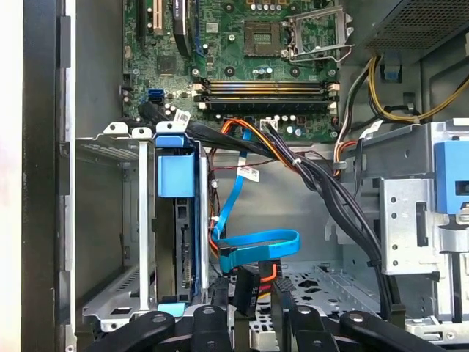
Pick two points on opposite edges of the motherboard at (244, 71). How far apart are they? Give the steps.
Real size ≈ 24.3 cm
Endpoints: (123, 71), (337, 71)
Size in the image = 337 - 123 = 214 px
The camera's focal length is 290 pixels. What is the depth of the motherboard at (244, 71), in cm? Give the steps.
Depth = focal length × real size / size in the image = 290 × 24.3 / 214 = 32.9 cm
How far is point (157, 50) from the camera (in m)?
0.33
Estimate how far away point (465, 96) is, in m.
0.28
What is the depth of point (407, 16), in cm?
25.1
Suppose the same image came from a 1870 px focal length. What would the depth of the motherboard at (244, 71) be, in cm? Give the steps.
Depth = focal length × real size / size in the image = 1870 × 24.3 / 214 = 212.3 cm
